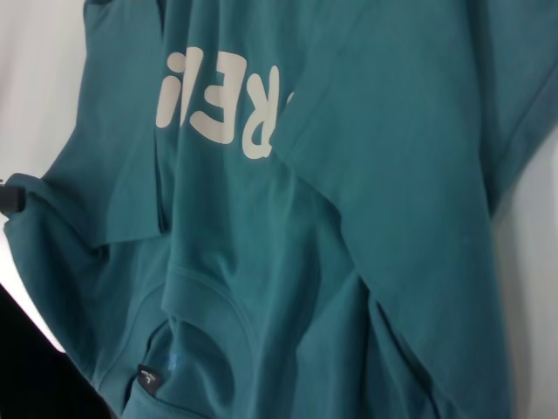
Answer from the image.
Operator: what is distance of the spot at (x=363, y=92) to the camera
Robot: 24cm.
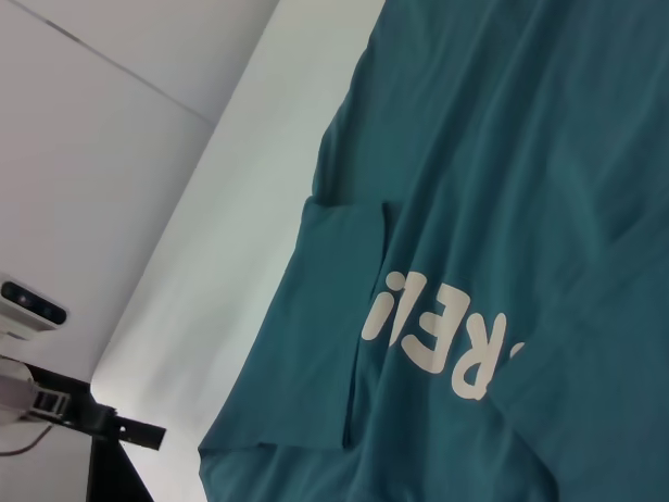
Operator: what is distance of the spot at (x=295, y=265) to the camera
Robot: 54cm.
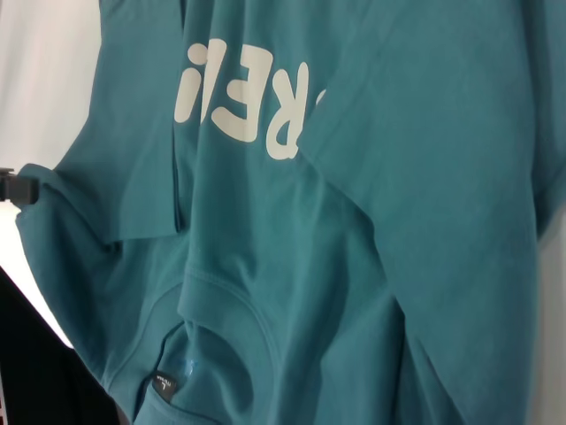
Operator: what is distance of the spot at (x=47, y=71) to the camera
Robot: 59cm.
